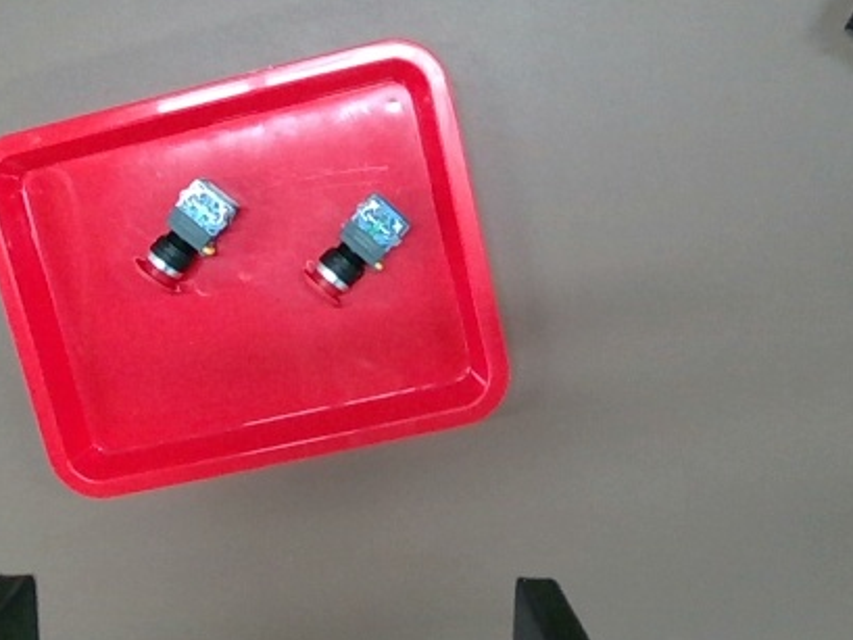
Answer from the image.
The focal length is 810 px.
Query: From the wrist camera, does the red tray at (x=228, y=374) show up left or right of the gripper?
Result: Left
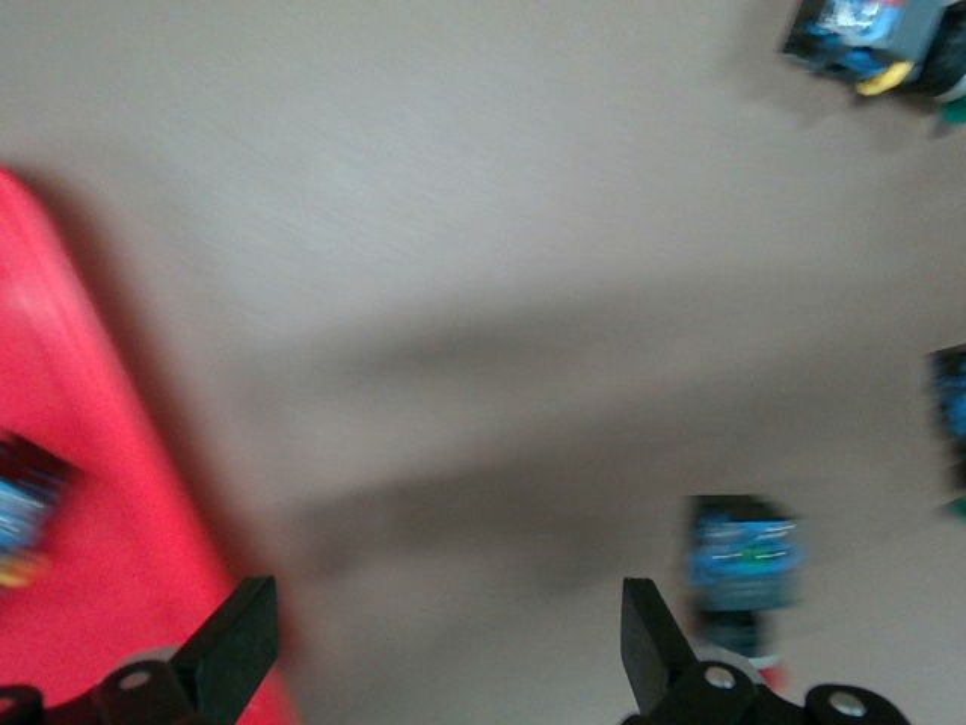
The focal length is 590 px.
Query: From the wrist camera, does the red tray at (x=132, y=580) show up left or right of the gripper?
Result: Left
